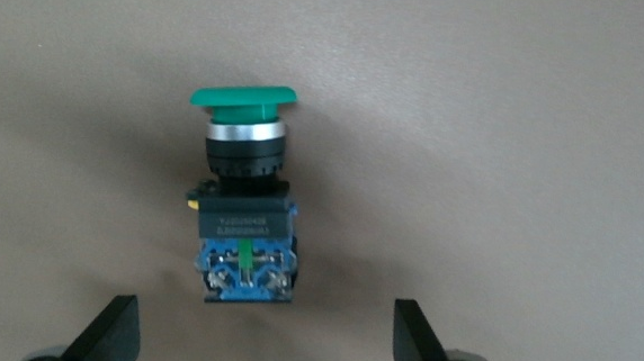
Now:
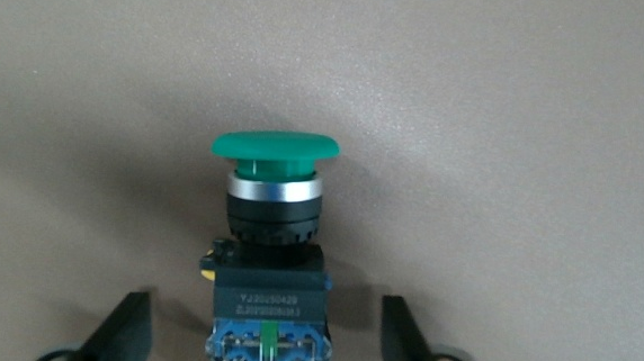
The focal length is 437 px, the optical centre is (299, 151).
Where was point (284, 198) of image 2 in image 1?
[251, 137]
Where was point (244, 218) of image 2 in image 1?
[220, 156]
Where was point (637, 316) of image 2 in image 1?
[563, 231]
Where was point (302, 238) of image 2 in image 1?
[268, 171]
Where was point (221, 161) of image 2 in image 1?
[202, 114]
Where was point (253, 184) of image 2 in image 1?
[225, 128]
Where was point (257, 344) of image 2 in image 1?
[236, 259]
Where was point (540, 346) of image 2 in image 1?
[482, 261]
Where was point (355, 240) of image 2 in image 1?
[319, 176]
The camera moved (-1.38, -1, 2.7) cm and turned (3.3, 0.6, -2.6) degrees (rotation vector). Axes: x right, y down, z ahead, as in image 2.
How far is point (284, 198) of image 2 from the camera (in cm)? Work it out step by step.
In image 1: (251, 137)
Lens distortion: small
Corrected for the turn = (251, 137) rotated by (-3.3, -0.6, 2.6) degrees = (246, 160)
Parallax in x = 246 - 284 = -38 px
Pixels from centre = 246 - 299 = -53 px
Depth = (focal length · move right - pixels from centre · move ahead) / parallax = (437 · (-1.38) - (-53) · 2.7) / (-38) = (-603.06 - (-143.1)) / (-38) = -459.96 / (-38) = 12.1 cm
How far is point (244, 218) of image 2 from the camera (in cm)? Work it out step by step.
In image 1: (220, 156)
Lens distortion: small
Corrected for the turn = (220, 156) rotated by (-3.3, -0.6, 2.6) degrees = (214, 178)
Parallax in y = 178 - 218 = -40 px
Pixels from centre = 178 - 151 = 27 px
Depth = (focal length · move down - pixels from centre · move ahead) / parallax = (437 · (-1) - 27 · 2.7) / (-40) = (-437 - 72.9) / (-40) = -509.9 / (-40) = 12.7 cm
